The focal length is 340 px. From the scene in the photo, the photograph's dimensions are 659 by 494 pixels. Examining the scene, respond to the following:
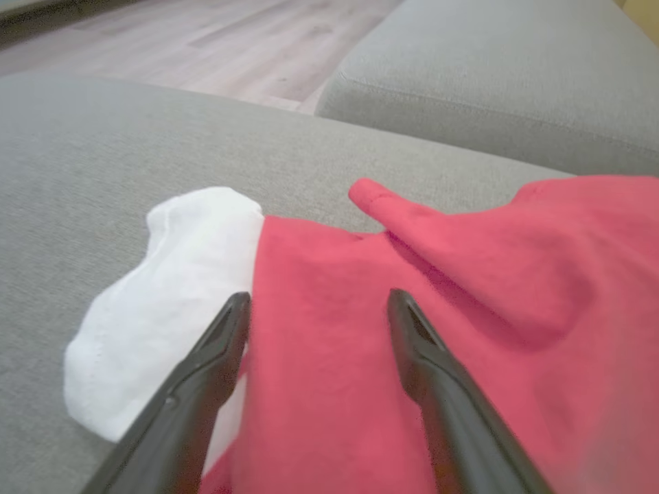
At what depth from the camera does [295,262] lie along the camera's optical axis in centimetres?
11.3

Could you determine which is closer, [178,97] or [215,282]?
[215,282]

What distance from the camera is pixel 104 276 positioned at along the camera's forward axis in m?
0.161

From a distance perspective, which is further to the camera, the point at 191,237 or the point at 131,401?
the point at 191,237

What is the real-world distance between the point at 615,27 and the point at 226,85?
1106 mm

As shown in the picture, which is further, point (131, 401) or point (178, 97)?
point (178, 97)

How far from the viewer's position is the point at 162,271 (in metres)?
0.121

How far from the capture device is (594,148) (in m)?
0.420

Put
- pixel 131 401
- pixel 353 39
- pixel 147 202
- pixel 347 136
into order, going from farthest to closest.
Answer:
pixel 353 39
pixel 347 136
pixel 147 202
pixel 131 401

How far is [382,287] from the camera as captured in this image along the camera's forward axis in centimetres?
11.0

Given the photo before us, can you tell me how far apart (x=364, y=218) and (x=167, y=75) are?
1433 millimetres

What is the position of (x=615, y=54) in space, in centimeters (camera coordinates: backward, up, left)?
(-54.7, 29.9, -44.4)

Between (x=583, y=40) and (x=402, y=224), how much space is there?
0.667 metres

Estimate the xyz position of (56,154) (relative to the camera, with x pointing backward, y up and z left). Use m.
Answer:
(-0.239, 0.067, 0.198)

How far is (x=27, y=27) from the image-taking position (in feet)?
5.618

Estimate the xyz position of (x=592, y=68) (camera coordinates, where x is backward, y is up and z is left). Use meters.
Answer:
(-0.489, 0.247, -0.364)

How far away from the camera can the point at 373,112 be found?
1.584 feet

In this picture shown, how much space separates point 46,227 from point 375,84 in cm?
42.5

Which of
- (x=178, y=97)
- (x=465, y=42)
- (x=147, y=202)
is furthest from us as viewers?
(x=465, y=42)

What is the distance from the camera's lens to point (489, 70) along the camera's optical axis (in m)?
0.471

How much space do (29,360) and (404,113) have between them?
46.6cm

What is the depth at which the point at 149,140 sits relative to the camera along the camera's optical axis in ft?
0.846

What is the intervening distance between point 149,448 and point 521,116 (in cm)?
50.4
